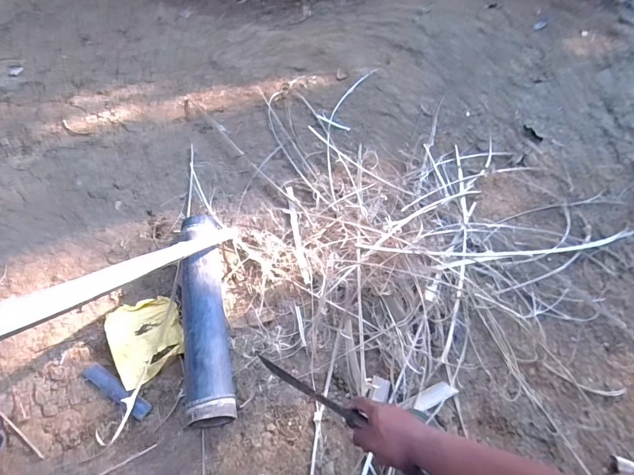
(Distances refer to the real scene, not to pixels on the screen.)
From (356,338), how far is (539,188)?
86.5 cm

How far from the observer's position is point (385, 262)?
940 millimetres

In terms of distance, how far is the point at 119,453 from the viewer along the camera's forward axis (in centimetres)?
70.5

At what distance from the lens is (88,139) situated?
48.79 inches

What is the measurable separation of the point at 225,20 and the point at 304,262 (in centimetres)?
161.1

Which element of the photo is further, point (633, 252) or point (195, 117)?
point (195, 117)

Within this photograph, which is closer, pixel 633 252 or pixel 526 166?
pixel 633 252

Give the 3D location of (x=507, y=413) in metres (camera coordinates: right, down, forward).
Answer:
(0.389, 0.364, 0.825)

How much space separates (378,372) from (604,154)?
1241 mm

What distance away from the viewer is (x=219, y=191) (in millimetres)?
1126

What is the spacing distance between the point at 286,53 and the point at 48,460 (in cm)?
165.9

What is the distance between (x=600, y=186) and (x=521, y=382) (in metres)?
0.839

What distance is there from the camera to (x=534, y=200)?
126.7 cm

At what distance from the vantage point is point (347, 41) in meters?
1.786

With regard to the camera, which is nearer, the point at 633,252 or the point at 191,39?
the point at 633,252

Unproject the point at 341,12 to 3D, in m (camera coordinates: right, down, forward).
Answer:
(0.125, -1.187, 2.039)

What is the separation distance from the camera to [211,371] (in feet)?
2.380

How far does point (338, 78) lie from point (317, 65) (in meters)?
0.140

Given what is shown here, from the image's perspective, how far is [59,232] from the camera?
3.245 feet

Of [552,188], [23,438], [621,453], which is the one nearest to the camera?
[23,438]

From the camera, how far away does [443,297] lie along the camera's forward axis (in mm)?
916

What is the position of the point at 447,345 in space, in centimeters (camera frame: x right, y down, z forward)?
(28.7, 24.2, 87.9)

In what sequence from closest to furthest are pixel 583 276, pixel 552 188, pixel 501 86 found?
1. pixel 583 276
2. pixel 552 188
3. pixel 501 86
